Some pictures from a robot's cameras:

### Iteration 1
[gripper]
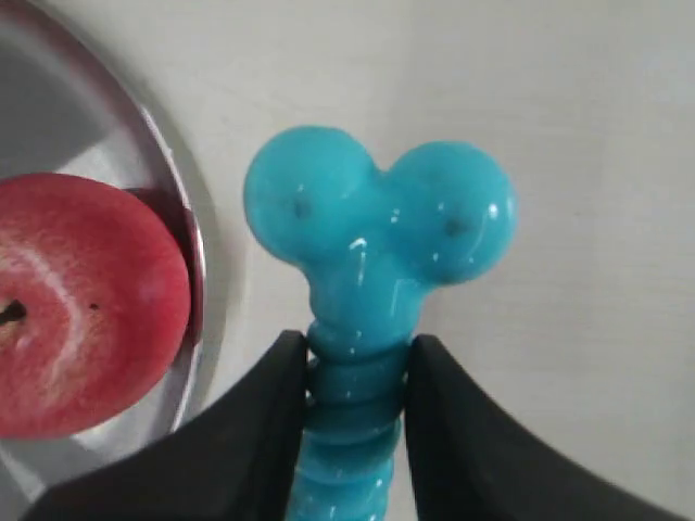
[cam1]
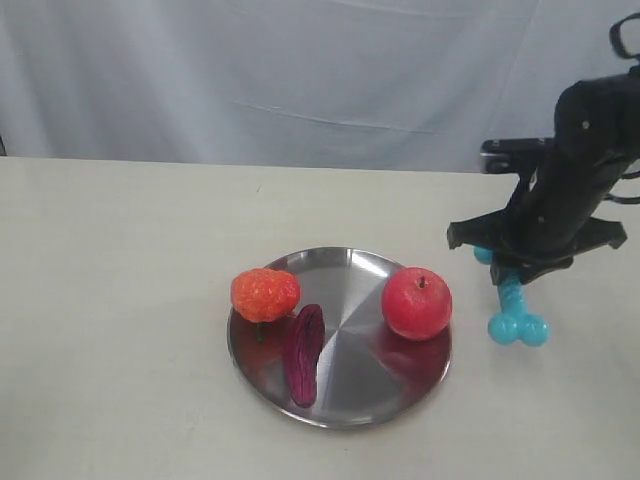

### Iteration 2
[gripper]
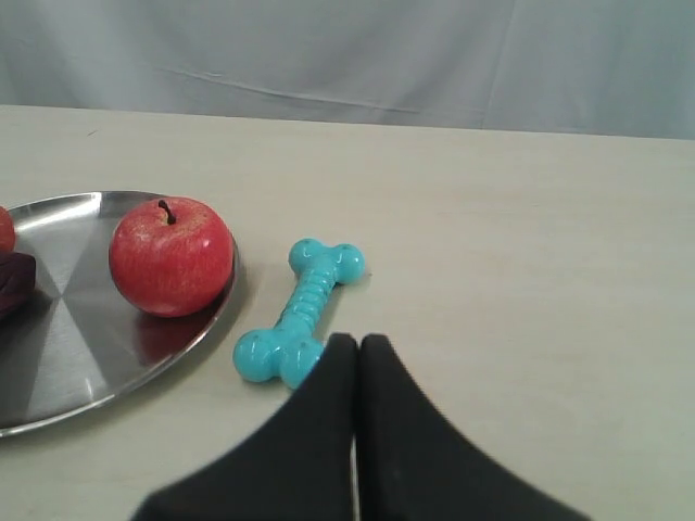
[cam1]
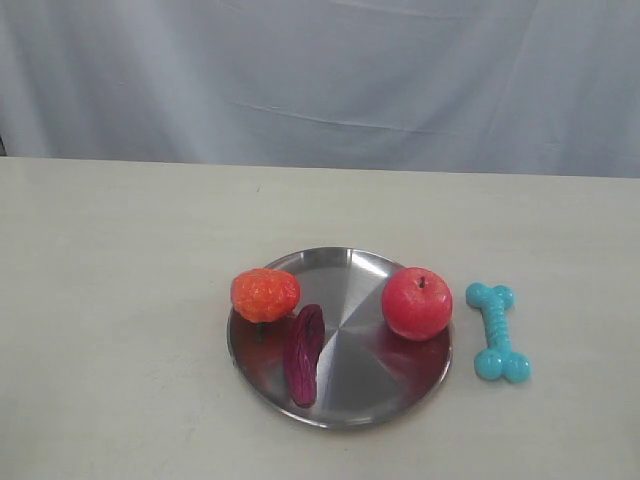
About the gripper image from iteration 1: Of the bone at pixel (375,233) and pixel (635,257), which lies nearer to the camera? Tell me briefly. It's the bone at pixel (375,233).
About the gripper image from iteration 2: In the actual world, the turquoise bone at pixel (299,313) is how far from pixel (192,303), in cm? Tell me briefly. About 7.5 cm.
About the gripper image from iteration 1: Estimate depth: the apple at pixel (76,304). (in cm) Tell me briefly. About 14.0 cm from the camera.
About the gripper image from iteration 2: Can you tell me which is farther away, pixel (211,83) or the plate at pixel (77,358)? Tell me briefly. Pixel (211,83), I'd say.
